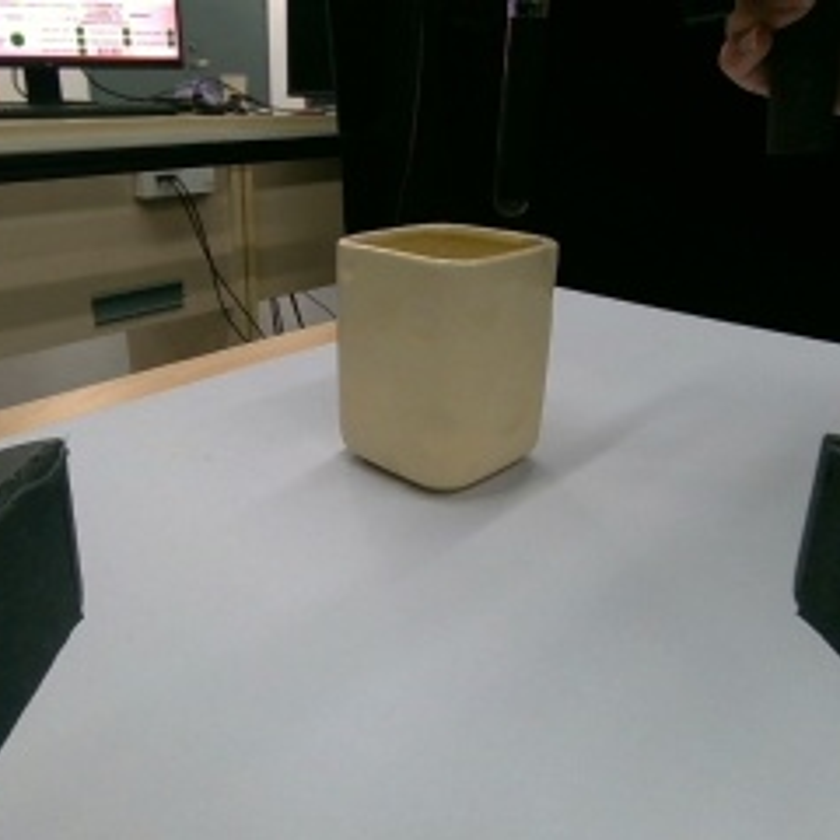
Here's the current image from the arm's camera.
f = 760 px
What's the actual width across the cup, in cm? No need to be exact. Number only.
10

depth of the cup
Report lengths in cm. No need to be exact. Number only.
31

